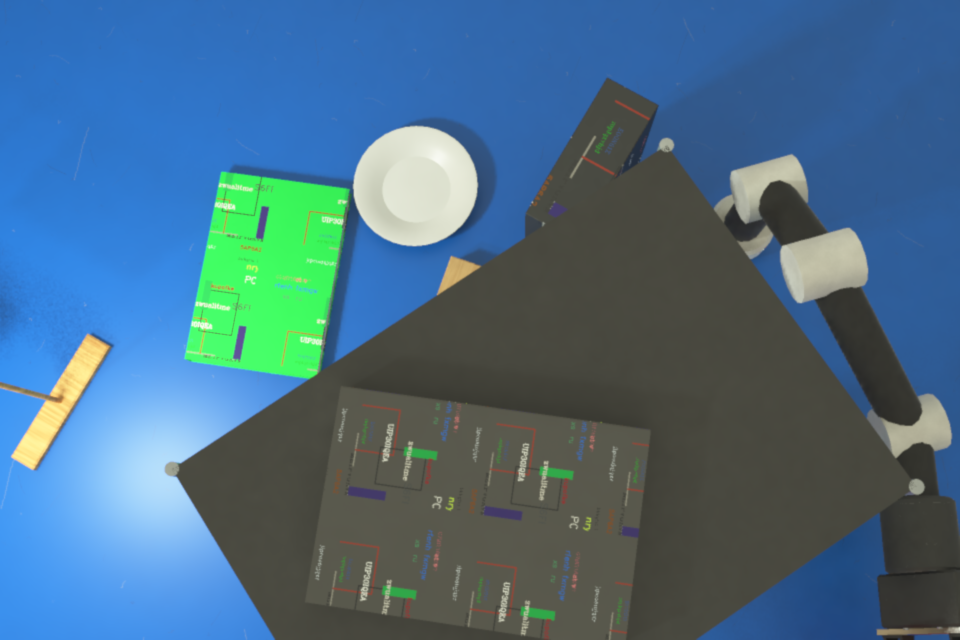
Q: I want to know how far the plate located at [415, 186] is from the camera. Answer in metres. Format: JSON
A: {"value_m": 1.32}
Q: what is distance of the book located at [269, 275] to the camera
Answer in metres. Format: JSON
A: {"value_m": 1.29}
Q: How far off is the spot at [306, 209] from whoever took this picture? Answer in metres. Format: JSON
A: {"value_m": 1.31}
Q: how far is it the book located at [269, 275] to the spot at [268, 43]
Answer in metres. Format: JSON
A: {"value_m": 0.29}
